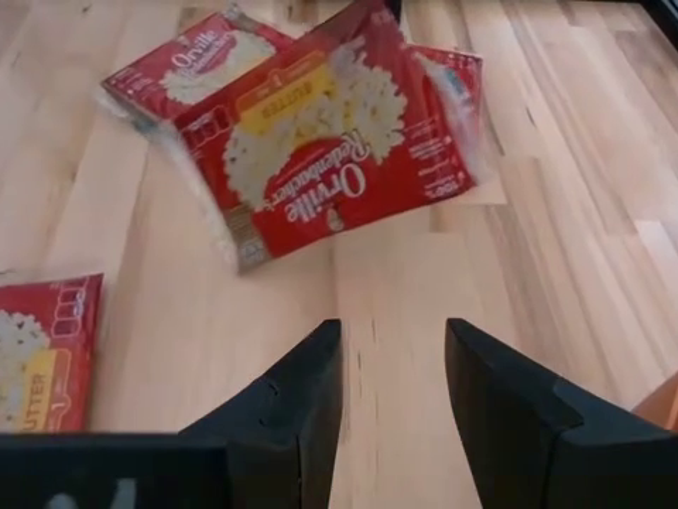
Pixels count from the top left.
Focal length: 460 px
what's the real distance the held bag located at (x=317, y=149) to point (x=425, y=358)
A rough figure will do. about 0.14m
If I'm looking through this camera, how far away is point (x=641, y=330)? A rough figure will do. about 0.29m
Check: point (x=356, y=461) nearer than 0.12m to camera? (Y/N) N
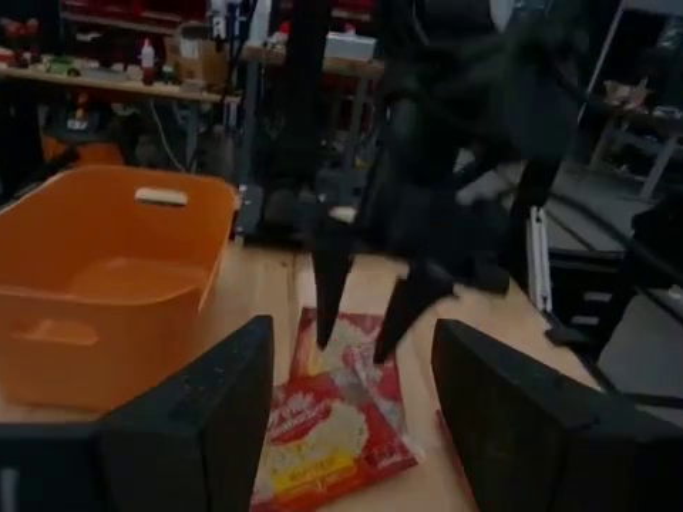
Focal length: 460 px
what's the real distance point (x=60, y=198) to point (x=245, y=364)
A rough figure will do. about 0.45m
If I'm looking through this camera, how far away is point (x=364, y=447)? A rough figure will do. about 0.36m
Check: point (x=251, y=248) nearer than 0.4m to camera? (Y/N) N
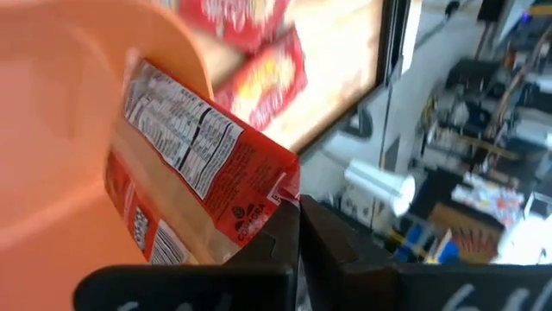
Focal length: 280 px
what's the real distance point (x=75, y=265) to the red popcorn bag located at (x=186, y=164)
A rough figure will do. about 0.16m
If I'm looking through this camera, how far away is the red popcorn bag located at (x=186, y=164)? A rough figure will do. about 0.14m
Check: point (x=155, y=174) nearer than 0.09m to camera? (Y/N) N
